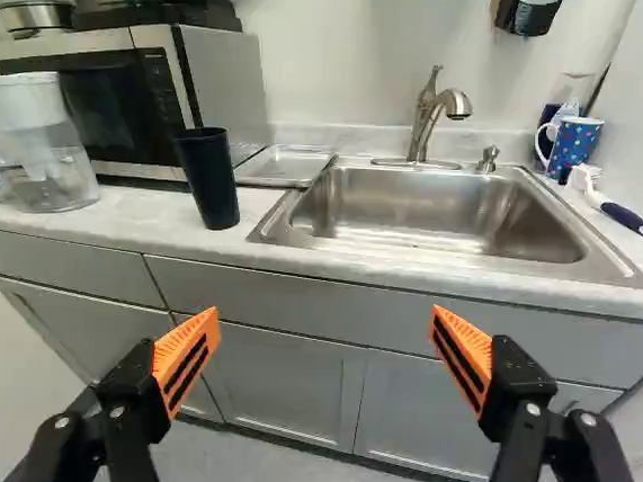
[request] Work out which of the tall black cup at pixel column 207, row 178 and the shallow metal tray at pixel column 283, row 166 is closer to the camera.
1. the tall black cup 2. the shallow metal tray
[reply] 1. the tall black cup
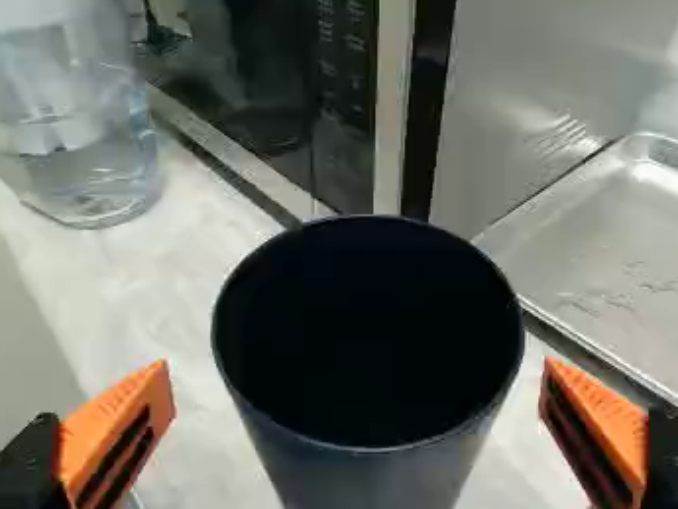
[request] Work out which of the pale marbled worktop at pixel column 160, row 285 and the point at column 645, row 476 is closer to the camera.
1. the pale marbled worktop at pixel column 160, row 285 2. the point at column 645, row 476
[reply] 2. the point at column 645, row 476
